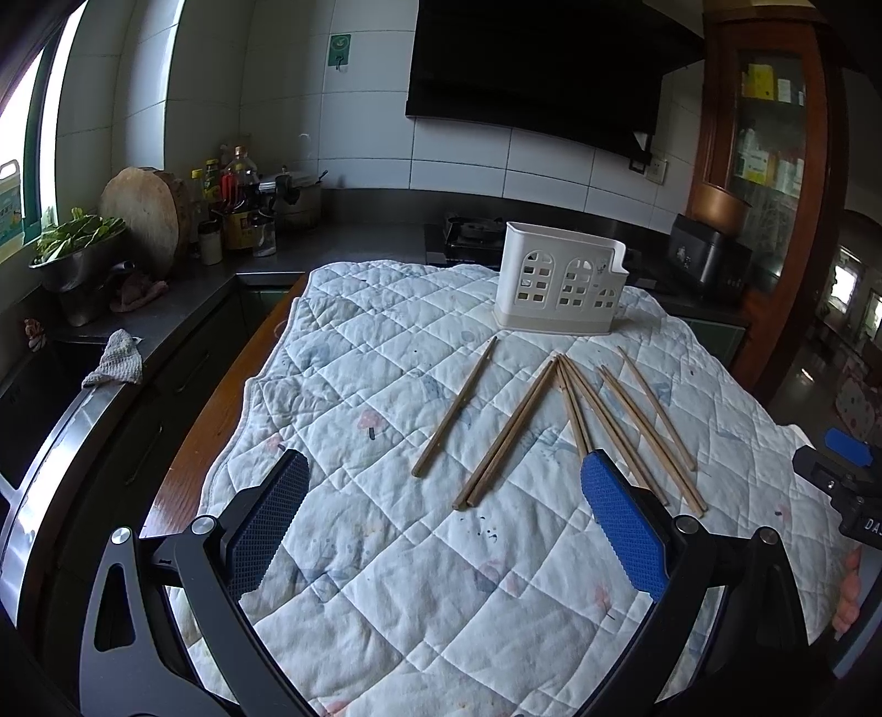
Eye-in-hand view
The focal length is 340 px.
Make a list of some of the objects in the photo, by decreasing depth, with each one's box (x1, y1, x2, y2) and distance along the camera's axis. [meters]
1. gas stove: [424, 213, 680, 295], 0.906 m
2. black toaster: [667, 215, 752, 303], 0.819 m
3. white plastic utensil holder: [494, 222, 627, 335], 0.447 m
4. wooden chopstick: [556, 362, 589, 459], 0.320 m
5. wooden chopstick: [453, 357, 557, 510], 0.305 m
6. wooden chopstick: [412, 336, 497, 477], 0.291 m
7. wooden chopstick: [561, 356, 669, 506], 0.263 m
8. wooden chopstick: [601, 367, 707, 516], 0.246 m
9. white quilted mat: [200, 261, 848, 717], 0.177 m

